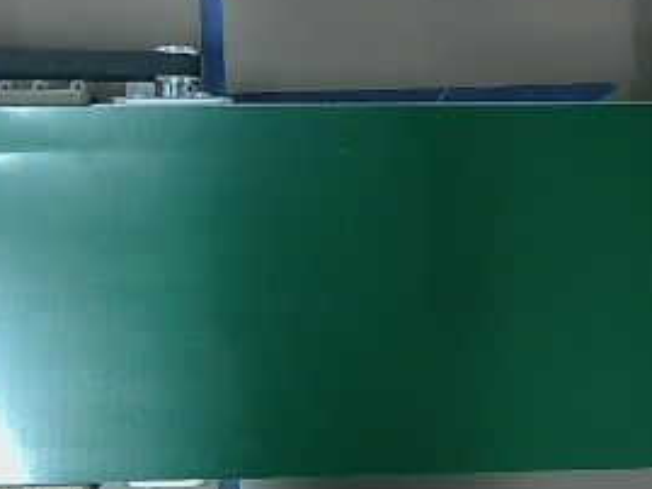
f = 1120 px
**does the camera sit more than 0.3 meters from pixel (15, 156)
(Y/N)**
Y.

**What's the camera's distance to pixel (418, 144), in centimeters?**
44.7 centimeters.

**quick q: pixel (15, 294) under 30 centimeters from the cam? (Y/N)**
N.

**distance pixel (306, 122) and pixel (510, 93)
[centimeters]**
12.5 centimeters.

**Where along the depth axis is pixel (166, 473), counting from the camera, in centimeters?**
44.6 centimeters.

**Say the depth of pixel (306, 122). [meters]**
0.446 meters.

